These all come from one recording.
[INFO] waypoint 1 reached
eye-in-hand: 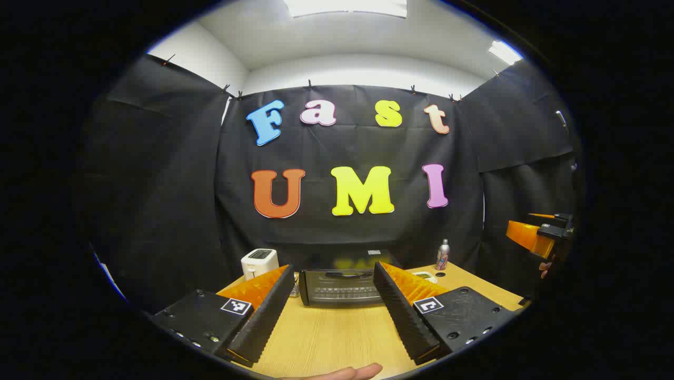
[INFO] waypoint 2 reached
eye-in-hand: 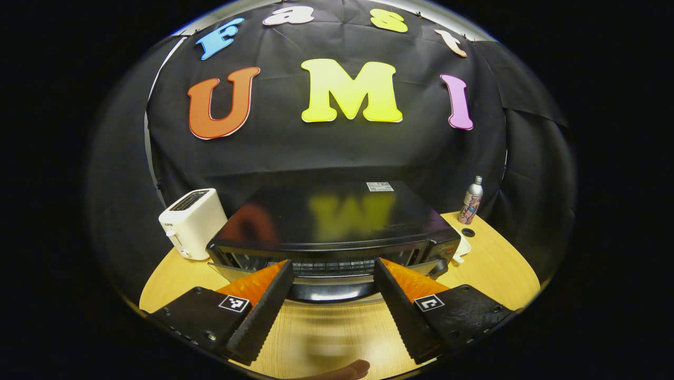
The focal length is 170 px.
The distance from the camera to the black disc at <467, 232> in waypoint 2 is 38 cm.
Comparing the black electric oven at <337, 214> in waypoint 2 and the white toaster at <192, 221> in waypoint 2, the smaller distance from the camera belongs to the black electric oven.
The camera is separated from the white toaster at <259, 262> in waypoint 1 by 55 cm.
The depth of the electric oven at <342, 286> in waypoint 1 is 45 cm.
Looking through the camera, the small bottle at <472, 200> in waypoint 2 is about 38 cm away.
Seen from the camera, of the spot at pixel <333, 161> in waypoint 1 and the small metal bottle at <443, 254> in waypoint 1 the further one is the spot at pixel <333, 161> in waypoint 1.
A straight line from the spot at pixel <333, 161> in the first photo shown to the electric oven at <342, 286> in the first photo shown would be 69 cm long.
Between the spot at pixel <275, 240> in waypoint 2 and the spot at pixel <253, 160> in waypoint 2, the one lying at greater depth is the spot at pixel <253, 160> in waypoint 2.
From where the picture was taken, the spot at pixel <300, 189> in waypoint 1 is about 87 cm away.
